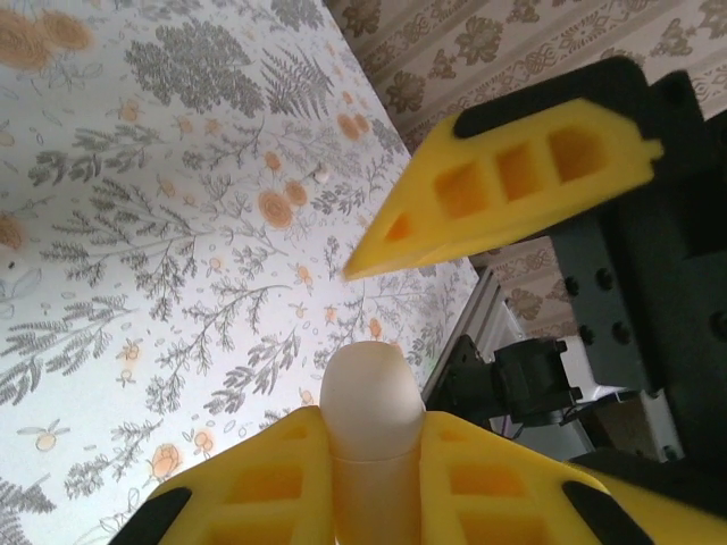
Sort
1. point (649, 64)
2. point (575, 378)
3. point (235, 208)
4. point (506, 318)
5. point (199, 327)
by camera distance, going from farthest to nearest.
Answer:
1. point (506, 318)
2. point (649, 64)
3. point (575, 378)
4. point (235, 208)
5. point (199, 327)

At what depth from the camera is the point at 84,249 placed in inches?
10.85

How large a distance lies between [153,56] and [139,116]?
0.071 metres

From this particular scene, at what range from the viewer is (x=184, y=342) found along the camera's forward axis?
305 millimetres

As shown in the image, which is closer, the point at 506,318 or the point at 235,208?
the point at 235,208

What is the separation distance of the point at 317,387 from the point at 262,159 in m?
0.225

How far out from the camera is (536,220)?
96 mm

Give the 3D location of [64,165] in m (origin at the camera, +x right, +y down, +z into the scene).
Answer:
(-0.196, -0.070, 0.284)

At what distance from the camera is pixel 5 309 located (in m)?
0.234

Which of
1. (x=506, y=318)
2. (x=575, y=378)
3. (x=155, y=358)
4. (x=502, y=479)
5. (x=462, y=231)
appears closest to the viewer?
(x=502, y=479)

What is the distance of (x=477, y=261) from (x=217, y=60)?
0.536 m

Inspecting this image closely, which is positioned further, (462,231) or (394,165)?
(394,165)

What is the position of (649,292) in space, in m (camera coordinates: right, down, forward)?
(0.076, 0.005, 0.118)

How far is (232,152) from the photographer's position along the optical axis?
0.404 meters

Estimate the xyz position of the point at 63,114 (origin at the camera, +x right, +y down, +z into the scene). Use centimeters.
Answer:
(-20.5, -10.7, 29.5)

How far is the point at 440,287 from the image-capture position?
2.042 ft

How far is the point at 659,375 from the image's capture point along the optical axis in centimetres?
12.0

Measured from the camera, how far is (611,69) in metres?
0.088

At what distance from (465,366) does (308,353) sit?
0.247m

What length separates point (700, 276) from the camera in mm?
101

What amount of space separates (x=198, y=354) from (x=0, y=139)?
0.176 meters

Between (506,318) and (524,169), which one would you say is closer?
(524,169)

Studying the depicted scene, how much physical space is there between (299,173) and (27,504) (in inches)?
13.76
